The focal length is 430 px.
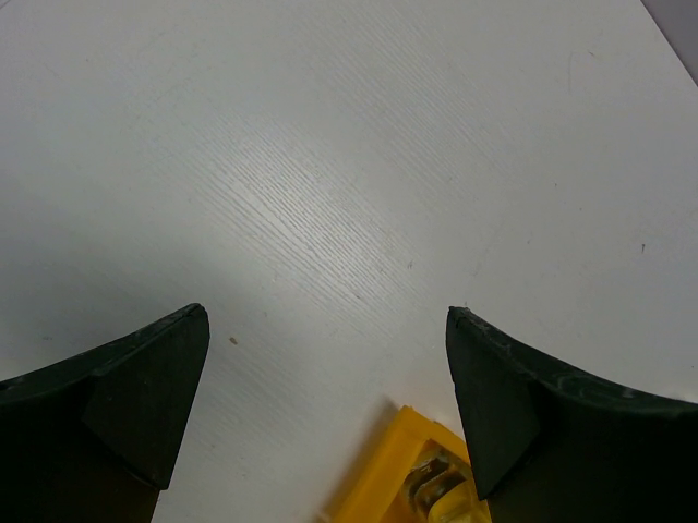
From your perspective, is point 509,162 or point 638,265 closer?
point 509,162

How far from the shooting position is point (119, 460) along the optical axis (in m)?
0.091

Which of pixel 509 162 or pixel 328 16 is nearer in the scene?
pixel 328 16

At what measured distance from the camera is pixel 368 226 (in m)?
0.343

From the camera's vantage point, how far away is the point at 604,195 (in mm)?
411

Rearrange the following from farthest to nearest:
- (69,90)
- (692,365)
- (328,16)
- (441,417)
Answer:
1. (692,365)
2. (441,417)
3. (328,16)
4. (69,90)

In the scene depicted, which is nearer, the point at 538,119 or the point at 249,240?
the point at 249,240

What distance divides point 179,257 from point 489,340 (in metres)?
0.249

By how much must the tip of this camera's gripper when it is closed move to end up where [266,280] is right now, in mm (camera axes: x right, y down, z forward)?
(-50, -6, 172)

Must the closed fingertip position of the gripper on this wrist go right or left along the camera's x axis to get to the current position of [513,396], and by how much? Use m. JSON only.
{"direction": "right", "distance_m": 0.042}

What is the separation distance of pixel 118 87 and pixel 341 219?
7.10 inches

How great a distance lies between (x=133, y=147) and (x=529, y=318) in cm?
35.6

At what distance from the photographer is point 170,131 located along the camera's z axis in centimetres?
29.8

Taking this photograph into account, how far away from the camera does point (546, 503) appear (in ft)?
0.256

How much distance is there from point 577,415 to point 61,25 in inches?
13.88

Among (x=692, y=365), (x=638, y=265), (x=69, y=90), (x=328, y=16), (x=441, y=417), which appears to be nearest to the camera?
(x=69, y=90)

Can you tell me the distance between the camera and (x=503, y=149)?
0.376 metres

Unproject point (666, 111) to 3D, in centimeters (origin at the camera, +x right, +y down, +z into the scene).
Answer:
(33.0, -15.6, 42.9)

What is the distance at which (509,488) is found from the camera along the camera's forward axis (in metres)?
0.093

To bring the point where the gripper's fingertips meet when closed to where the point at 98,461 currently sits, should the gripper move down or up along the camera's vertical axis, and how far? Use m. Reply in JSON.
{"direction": "down", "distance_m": 0.022}

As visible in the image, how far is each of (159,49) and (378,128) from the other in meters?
0.168

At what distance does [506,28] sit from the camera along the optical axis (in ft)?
1.217

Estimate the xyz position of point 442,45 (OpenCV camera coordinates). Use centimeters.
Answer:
(8.5, -18.4, 35.4)

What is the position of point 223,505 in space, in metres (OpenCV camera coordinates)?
(-0.089, 0.180, 0.319)

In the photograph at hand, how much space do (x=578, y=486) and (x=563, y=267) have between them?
377 mm

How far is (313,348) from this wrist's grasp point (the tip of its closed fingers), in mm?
192

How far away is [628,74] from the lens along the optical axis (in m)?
0.413
